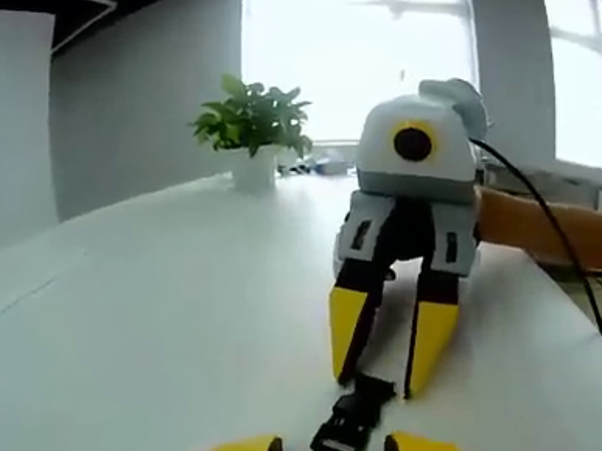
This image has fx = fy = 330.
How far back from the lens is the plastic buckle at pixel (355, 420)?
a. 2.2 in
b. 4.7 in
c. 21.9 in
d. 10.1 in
b
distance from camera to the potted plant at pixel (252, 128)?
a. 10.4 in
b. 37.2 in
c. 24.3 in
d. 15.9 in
b
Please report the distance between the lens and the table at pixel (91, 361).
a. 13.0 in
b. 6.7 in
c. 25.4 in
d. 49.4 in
b
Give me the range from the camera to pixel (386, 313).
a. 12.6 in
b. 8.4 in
b
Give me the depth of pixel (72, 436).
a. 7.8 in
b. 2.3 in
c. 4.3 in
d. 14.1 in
c
